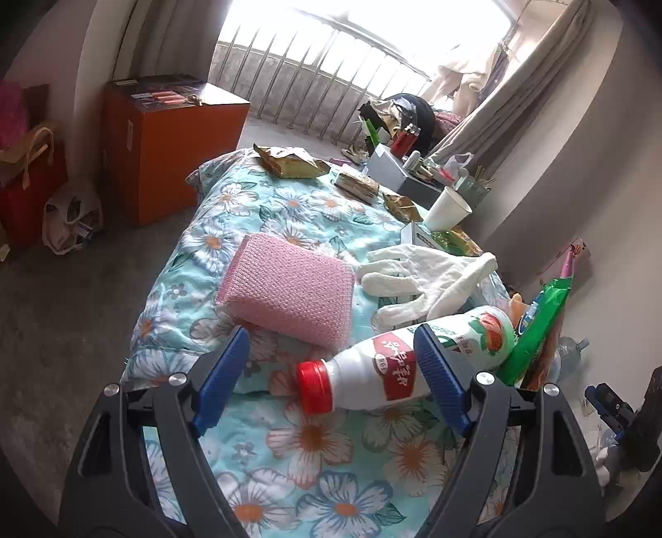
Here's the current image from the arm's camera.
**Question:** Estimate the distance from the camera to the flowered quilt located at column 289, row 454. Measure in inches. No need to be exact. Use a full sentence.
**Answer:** The z-distance from the camera to the flowered quilt located at column 289, row 454 is 5 inches.

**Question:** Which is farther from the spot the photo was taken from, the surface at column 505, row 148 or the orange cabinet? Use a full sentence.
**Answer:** Given the surface at column 505, row 148 and the orange cabinet, the farther one from the lens is the surface at column 505, row 148.

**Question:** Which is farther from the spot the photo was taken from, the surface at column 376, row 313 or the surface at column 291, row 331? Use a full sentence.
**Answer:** Of the surface at column 376, row 313 and the surface at column 291, row 331, the camera is farther from the surface at column 376, row 313.

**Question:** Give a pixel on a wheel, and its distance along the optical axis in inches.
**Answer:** I don't see any wheel in this image.

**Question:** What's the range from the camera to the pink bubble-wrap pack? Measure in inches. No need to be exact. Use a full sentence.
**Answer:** The distance from the camera to the pink bubble-wrap pack is 8 inches.

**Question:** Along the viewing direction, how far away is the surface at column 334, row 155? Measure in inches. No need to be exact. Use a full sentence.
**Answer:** In this image, the depth of the surface at column 334, row 155 is roughly 77 inches.

